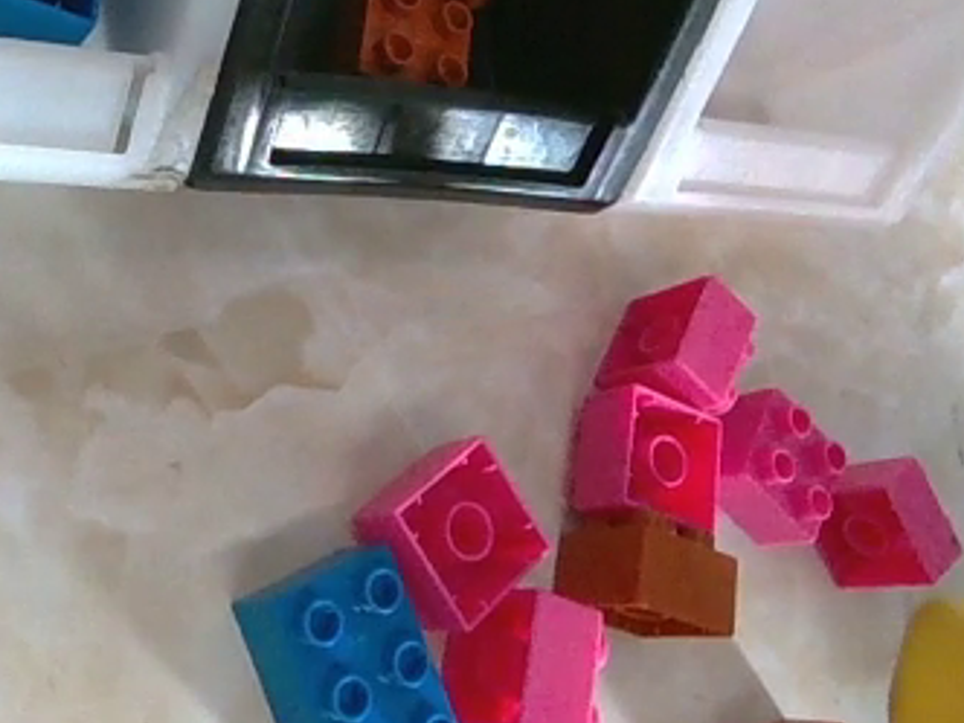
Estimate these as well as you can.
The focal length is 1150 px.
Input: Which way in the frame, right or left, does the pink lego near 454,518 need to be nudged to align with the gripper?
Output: left
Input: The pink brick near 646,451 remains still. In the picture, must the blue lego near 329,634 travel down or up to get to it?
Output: up
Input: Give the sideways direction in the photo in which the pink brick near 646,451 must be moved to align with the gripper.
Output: left
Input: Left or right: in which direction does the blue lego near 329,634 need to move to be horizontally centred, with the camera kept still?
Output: right
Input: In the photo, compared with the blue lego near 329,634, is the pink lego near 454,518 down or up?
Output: up
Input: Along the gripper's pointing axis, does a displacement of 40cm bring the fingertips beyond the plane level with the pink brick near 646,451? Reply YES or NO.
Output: YES
